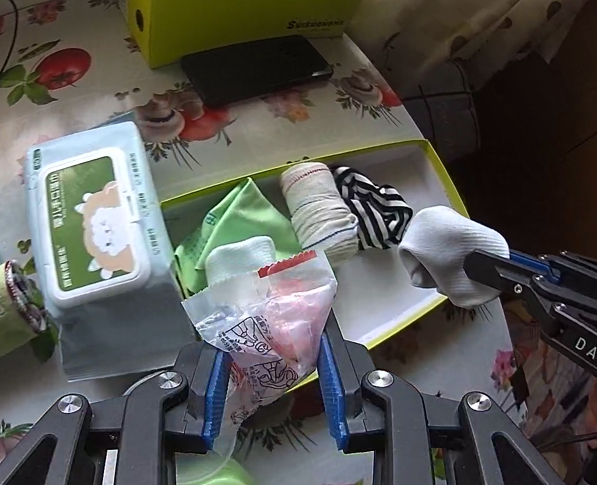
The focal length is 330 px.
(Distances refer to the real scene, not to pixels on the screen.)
**Question:** I'd like to know the distance between point <82, 163> and point <412, 278>.
**Answer:** roughly 0.227 meters

**Question:** distance from camera to point <213, 128>?
**Answer:** roughly 0.287 meters

**Question:** Give the depth of point <316, 75> relative to the camera.
**Answer:** roughly 0.342 meters

**Question:** depth from camera for point <463, 25>
**Answer:** roughly 0.378 meters

**Question:** Which lies at a shorter distance from the camera: point <412, 278> or point <437, 343>?
**Answer:** point <412, 278>

